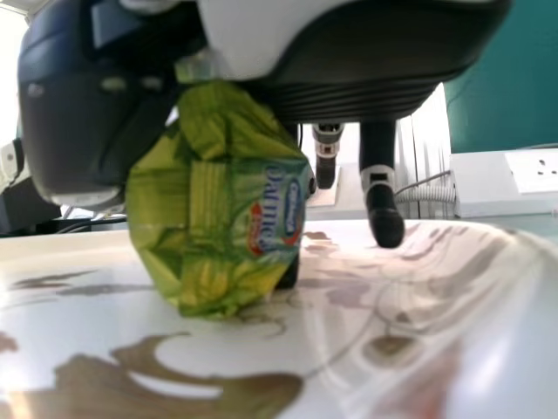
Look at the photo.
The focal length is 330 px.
In camera coordinates, the spot at column 536, row 99 has a depth of 18 inches.
Relative to the camera, the spot at column 530, row 71 sits at a depth of 17 inches.
Relative to the camera, the spot at column 541, row 92 sits at a depth of 17 inches.
The depth of the spot at column 530, row 36 is 17 inches.
